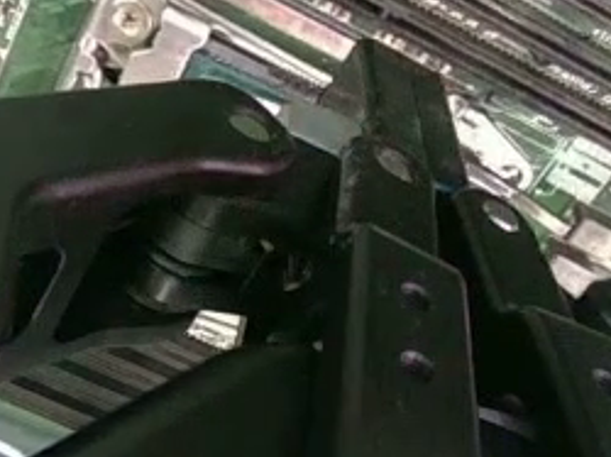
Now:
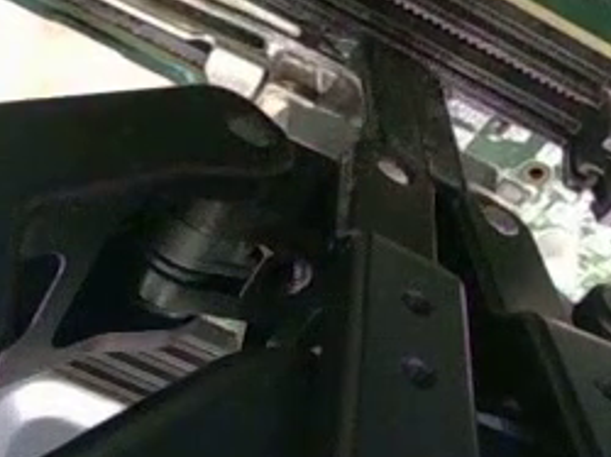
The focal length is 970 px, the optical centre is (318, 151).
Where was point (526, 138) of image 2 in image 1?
out of view
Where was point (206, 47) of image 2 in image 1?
hidden
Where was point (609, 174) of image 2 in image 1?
out of view
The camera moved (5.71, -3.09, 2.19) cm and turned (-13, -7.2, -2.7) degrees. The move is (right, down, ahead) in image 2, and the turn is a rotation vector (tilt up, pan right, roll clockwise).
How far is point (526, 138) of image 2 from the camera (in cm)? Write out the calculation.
In image 1: out of view, so can't triangulate
Depth ≈ 16.8 cm
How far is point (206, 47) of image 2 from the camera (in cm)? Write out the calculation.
In image 1: hidden, so can't triangulate
Depth ≈ 16.3 cm
